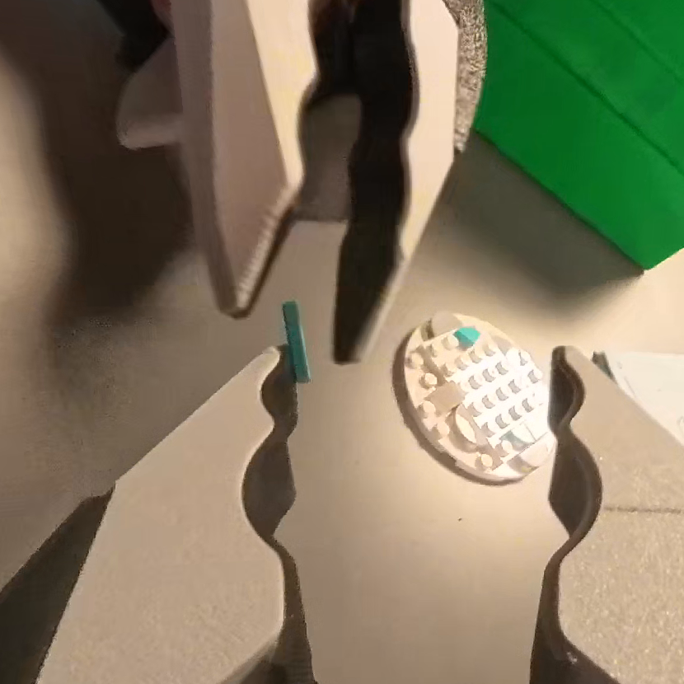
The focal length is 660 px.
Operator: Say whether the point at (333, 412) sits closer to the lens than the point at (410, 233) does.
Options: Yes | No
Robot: No
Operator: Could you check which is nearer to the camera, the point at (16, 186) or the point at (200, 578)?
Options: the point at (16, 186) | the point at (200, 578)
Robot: the point at (200, 578)
